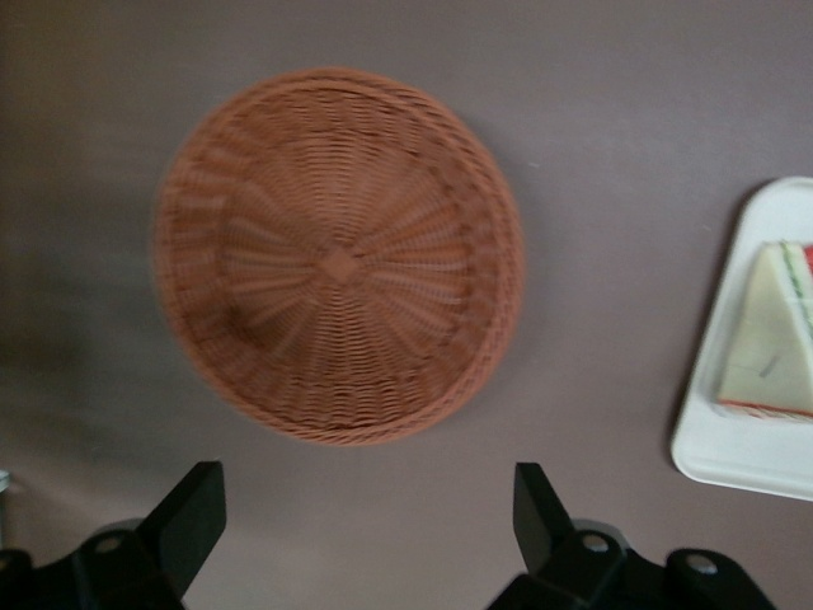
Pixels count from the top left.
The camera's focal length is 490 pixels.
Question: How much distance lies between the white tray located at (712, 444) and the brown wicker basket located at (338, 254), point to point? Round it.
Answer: 15 inches.

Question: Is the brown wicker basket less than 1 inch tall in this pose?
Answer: No.

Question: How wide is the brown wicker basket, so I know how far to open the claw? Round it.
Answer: 11 inches.

